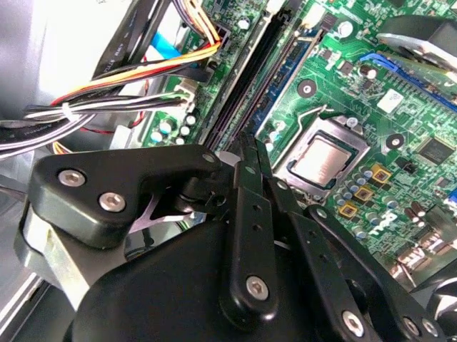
object width the CPU socket: 5.5 centimeters
camera-to-motherboard seen at <348, 100> distance: 18.2 centimeters
est. distance the motherboard seen at <348, 100> to the CPU socket seen at <327, 149>: 3.5 centimeters
the CPU socket camera range: 19.5 centimeters
